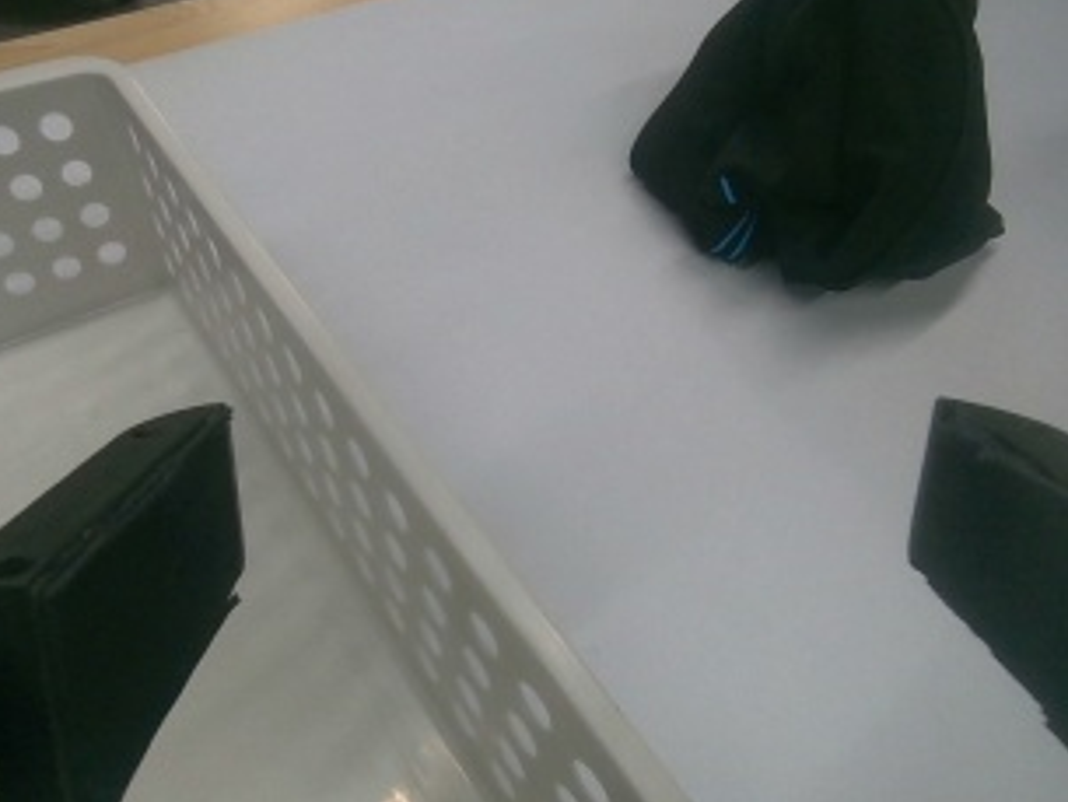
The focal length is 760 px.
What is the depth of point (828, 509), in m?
0.24
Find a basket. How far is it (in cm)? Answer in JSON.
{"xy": [75, 302], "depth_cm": 26.1}
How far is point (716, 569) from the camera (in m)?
0.22
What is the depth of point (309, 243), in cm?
30.1
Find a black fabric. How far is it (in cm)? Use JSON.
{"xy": [810, 152], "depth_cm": 25.7}
